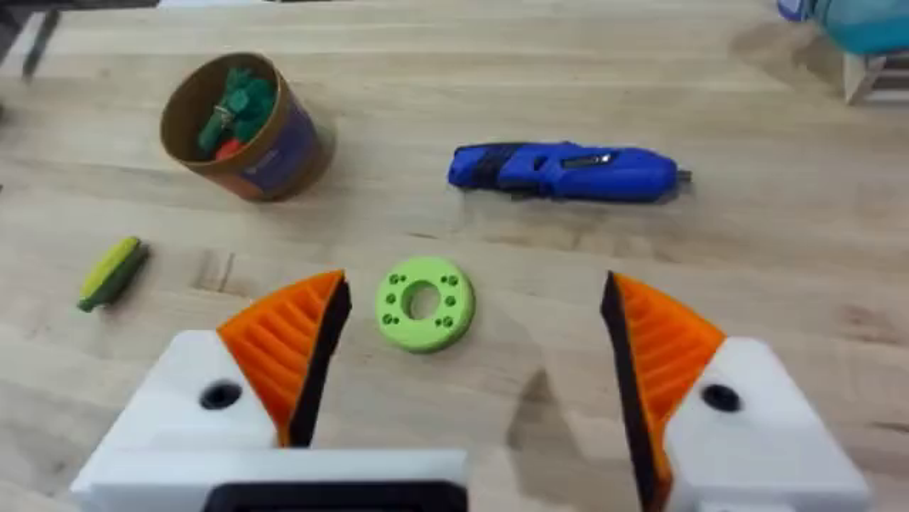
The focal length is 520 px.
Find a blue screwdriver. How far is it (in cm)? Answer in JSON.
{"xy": [560, 169], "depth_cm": 46.1}
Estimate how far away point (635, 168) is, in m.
0.441
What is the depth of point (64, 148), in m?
0.717
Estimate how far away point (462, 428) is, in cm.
43.9
